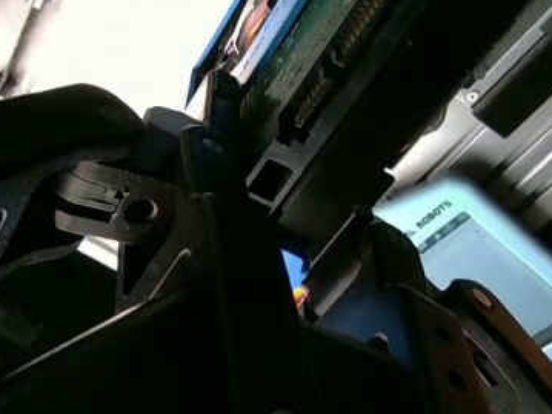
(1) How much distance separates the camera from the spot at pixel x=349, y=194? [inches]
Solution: Estimated at 5.1 inches.
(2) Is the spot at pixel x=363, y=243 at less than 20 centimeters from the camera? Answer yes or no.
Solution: yes
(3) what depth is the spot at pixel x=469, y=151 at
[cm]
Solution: 48.6 centimeters or so.
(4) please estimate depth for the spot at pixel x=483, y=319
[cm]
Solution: 12.3 centimeters from the camera.
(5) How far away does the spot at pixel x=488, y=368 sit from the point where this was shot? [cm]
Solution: It's 11.9 centimeters away.
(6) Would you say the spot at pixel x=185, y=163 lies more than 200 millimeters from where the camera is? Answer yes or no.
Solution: no
